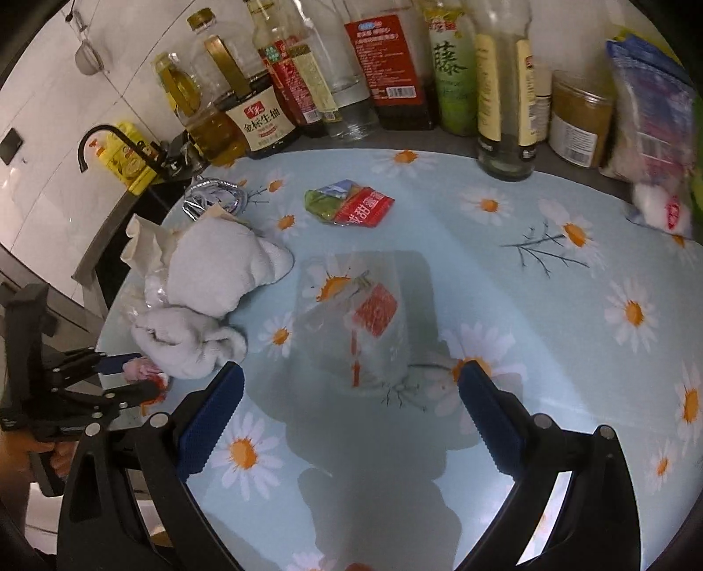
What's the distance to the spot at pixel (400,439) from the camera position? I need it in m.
around 0.131 metres
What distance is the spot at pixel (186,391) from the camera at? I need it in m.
around 0.195 metres
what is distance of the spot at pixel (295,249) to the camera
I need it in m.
around 0.227 metres
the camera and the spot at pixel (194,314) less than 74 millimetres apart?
no
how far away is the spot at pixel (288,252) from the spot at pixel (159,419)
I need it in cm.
around 16.5 centimetres
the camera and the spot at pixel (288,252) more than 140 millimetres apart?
yes
